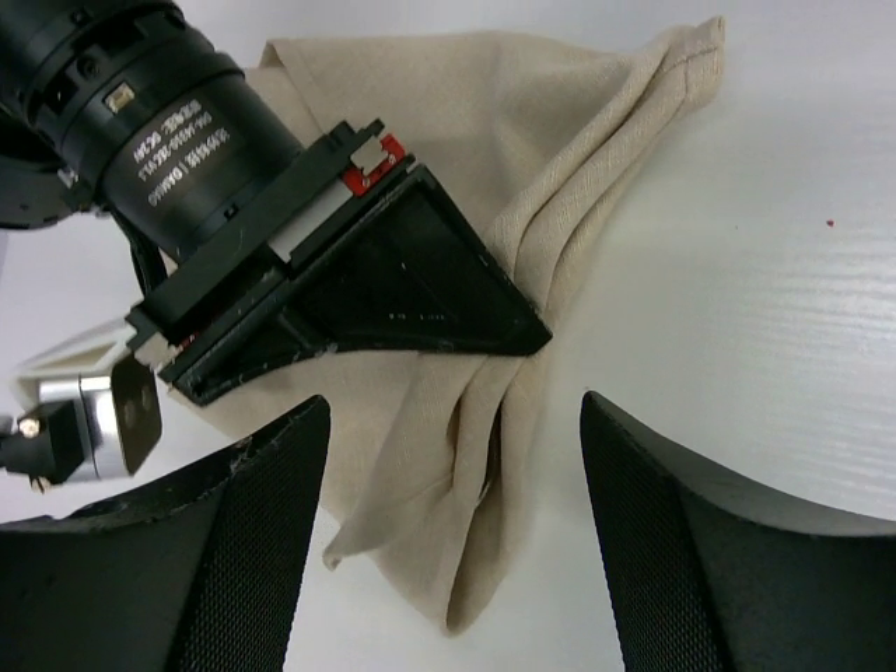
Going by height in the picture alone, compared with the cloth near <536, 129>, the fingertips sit lower.
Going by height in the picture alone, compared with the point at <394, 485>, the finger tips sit higher.
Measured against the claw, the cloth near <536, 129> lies right.
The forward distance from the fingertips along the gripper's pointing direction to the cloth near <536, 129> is 12.3 cm.
